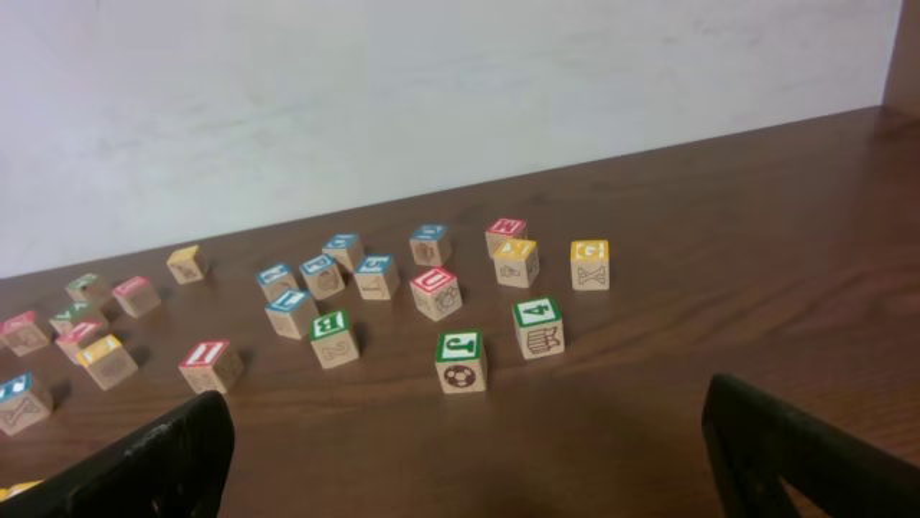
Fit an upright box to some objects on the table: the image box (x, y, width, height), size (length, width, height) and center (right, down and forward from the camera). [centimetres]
1. wooden alphabet block: [436, 331, 51, 63]; [3.3, 2.8, 3.1]; [0.3, 7.3, 32.3] cm
2. wooden alphabet block: [513, 296, 52, 64]; [3.1, 2.5, 3.1]; [5.7, 5.1, 33.8] cm

